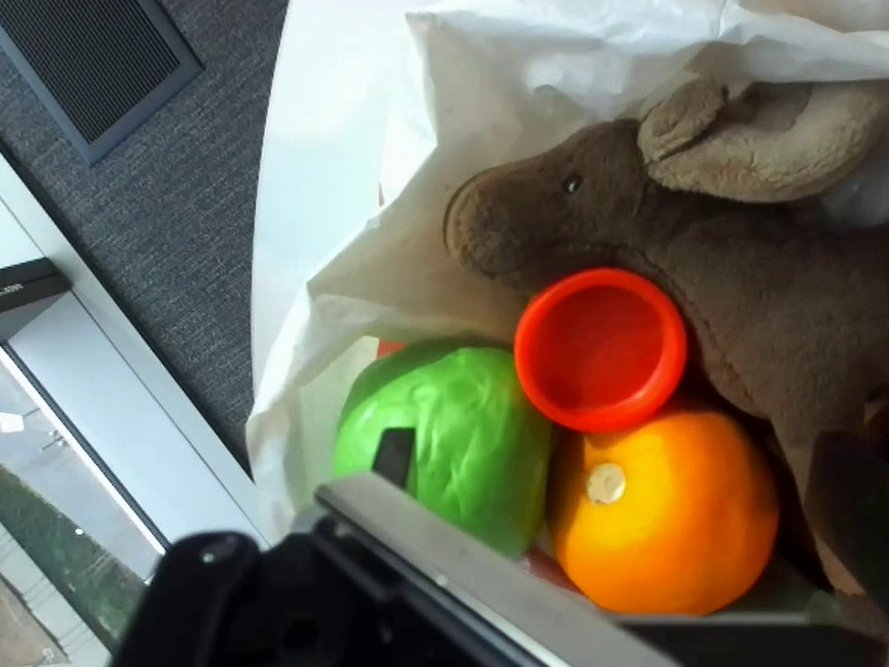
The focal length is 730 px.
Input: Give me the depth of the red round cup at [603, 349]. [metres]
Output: 0.22 metres.
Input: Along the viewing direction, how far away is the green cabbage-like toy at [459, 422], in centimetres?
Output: 22 centimetres.
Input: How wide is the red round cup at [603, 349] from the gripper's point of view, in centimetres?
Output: 5 centimetres.
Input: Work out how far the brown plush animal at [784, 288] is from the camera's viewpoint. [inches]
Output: 8 inches.
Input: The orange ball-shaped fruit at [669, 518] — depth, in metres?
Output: 0.22 metres.
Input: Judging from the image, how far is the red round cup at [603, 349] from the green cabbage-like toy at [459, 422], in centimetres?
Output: 5 centimetres.
